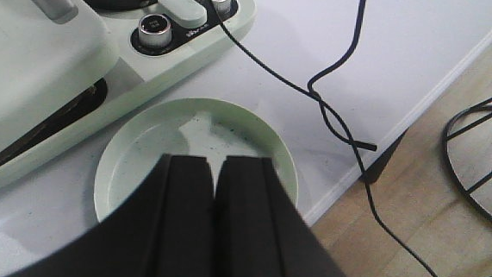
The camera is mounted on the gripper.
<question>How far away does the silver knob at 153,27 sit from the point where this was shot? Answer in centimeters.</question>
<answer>I'd estimate 42.7 centimeters.</answer>
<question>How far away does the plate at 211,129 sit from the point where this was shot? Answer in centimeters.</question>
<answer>I'd estimate 43.9 centimeters.</answer>
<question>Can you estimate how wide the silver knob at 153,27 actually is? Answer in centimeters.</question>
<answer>Maybe 3.2 centimeters.</answer>
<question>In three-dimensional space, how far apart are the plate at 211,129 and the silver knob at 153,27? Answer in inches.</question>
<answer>My estimate is 4.7 inches.</answer>
